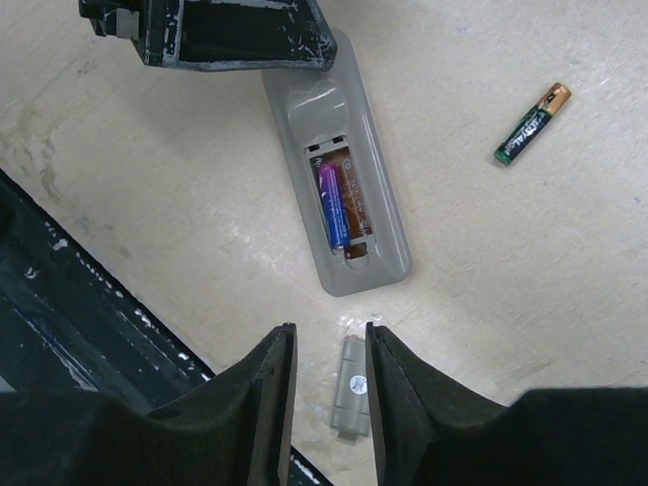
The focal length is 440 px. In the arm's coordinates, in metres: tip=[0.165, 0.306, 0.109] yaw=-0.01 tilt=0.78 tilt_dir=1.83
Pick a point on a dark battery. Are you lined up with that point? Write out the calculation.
Dark battery: pixel (548, 106)
Spot straight below the gripper: (375, 286)
Error right in the picture: about 0.082 m
Error up in the picture: about 0.089 m
Picture right, in the arm's axes = (cos(yaw), sin(yaw)) = (cos(-0.01), sin(-0.01)) = (1.000, -0.010)
Picture up, in the arm's axes = (-sin(yaw), cos(yaw)) = (0.010, 1.000)
Move = error right * picture right + error up * picture up = 0.082 * (1.000, -0.010) + 0.089 * (0.010, 1.000) = (0.083, 0.088) m
Target = tip + move = (0.165, 0.306) + (0.083, 0.088) = (0.248, 0.394) m
Length of the move = sqrt(0.083^2 + 0.088^2) = 0.121 m
Lined up (within 0.02 m)? 0.121 >= 0.02, so no
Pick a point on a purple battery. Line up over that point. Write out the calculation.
Purple battery: pixel (327, 171)
Spot straight below the gripper: (375, 286)
Error right in the picture: about -0.022 m
Error up in the picture: about 0.060 m
Picture right, in the arm's axes = (cos(yaw), sin(yaw)) = (cos(-0.01), sin(-0.01)) = (1.000, -0.010)
Picture up, in the arm's axes = (-sin(yaw), cos(yaw)) = (0.010, 1.000)
Move = error right * picture right + error up * picture up = -0.022 * (1.000, -0.010) + 0.060 * (0.010, 1.000) = (-0.021, 0.060) m
Target = tip + move = (0.165, 0.306) + (-0.021, 0.060) = (0.144, 0.366) m
Length of the move = sqrt((-0.021)^2 + 0.060^2) = 0.064 m
Lined up already (within 0.02 m)? 0.064 >= 0.02, so no
